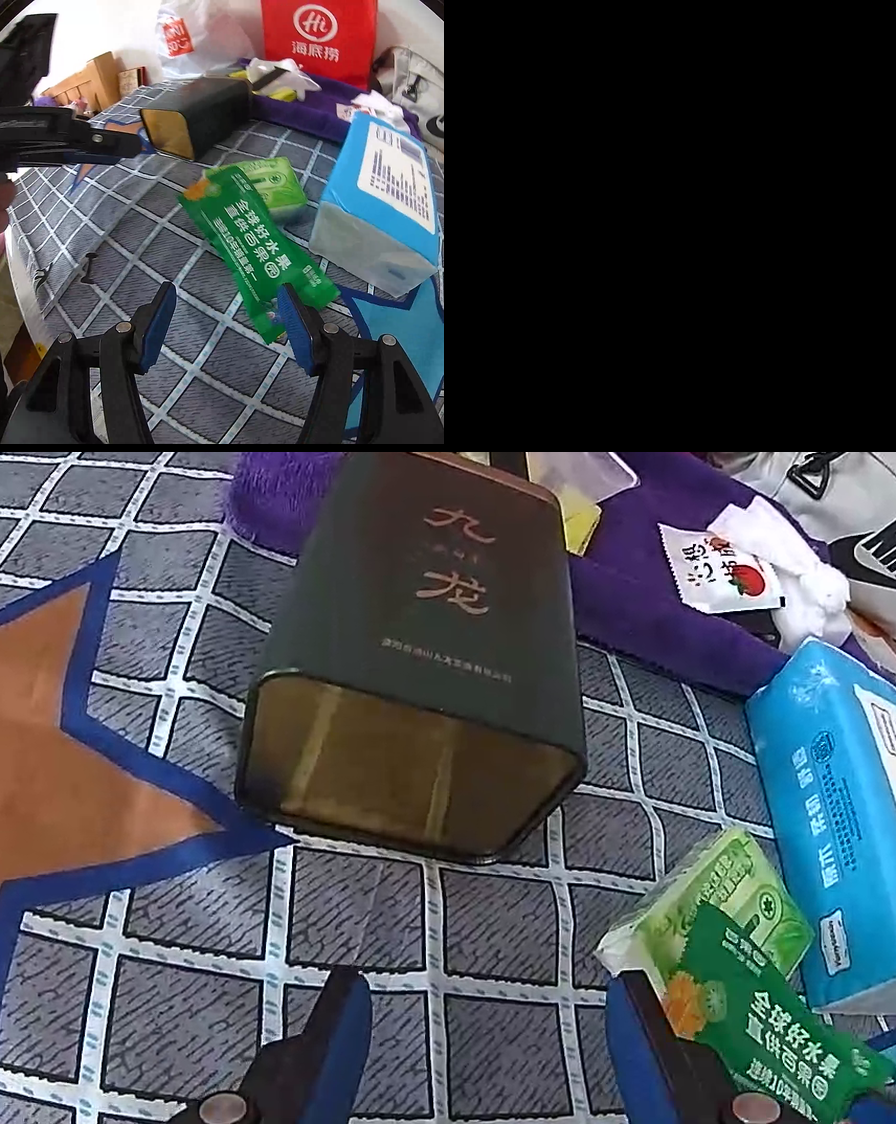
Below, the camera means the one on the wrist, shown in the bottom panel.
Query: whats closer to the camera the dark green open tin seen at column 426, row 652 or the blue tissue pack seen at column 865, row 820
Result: The dark green open tin
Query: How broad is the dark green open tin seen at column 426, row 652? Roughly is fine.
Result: About 7 cm
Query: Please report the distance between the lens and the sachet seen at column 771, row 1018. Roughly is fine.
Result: About 19 cm
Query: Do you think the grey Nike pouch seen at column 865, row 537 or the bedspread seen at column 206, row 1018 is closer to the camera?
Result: The bedspread
